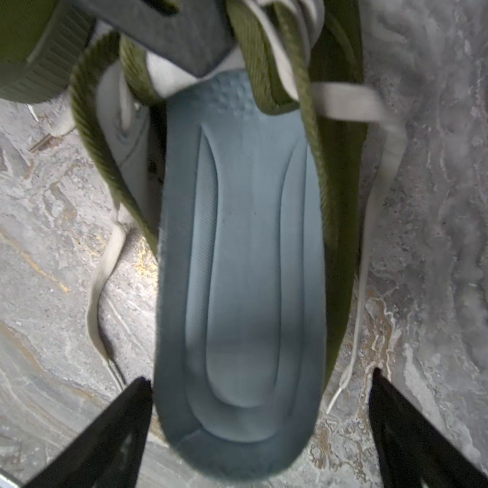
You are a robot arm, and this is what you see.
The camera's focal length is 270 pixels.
fingers to the insole at (214, 292) forward along the tool axis:
2.6 cm
fingertips to the shoe at (266, 134):
9.1 cm
sideways and up-down TCP shift to the insole at (214, 292):
left 1.9 cm, then up 2.1 cm
